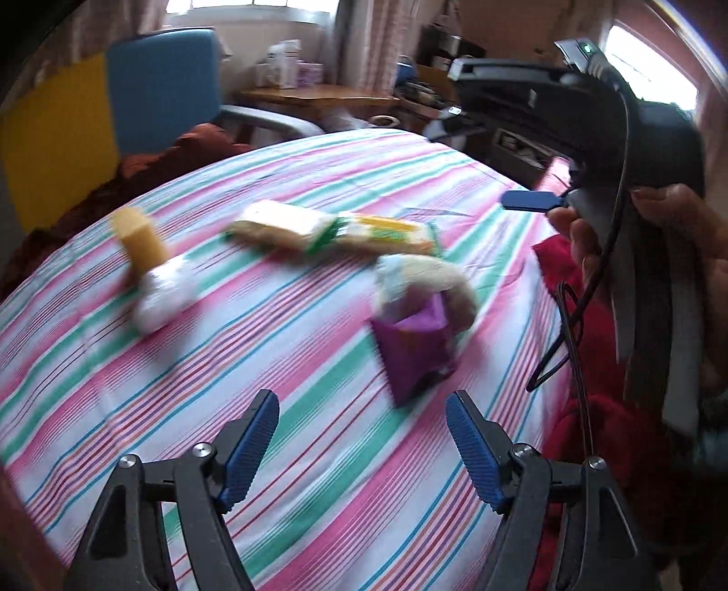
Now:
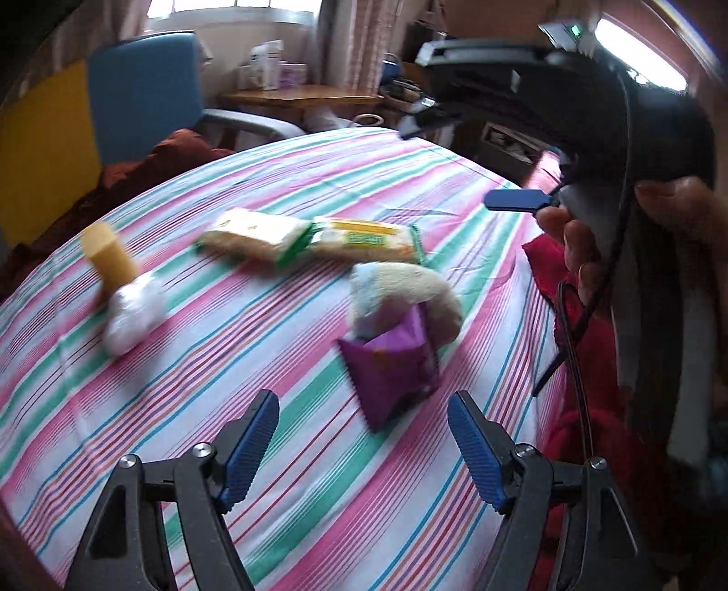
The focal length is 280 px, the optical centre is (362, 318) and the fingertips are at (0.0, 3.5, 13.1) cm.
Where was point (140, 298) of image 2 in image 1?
[173, 279]
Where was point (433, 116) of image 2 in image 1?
[460, 124]
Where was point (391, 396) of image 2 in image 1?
[414, 374]
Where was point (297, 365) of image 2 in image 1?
[326, 345]
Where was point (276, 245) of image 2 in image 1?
[305, 235]
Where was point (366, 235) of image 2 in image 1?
[388, 230]
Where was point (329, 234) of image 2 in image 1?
[354, 228]
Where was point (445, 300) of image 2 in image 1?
[462, 291]
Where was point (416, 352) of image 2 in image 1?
[437, 334]
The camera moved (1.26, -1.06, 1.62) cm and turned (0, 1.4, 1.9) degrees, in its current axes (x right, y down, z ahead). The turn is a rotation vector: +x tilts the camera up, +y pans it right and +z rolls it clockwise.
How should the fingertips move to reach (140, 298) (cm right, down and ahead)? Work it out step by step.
In image 1: (173, 279)
Lens distortion: too large to triangulate
Estimated depth: about 14.9 cm
Right of the camera: about -15.4 cm
Down from the camera: about -1.4 cm
Offset = (right, down, depth) - fingertips = (-15.4, -1.4, 14.9) - (0.0, 3.5, 13.1) = (-15.4, -4.9, 1.8) cm
Between the fingers? no
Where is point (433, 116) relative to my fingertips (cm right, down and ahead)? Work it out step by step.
In image 1: (460, 124)
Lens distortion: too large to triangulate
Estimated depth: about 11.9 cm
Right of the camera: about 3.9 cm
Down from the camera: about -11.0 cm
Offset = (right, down, depth) - fingertips = (3.9, -11.0, 11.9) - (0.0, 3.5, 13.1) = (3.9, -14.5, -1.2) cm
Between the fingers? no
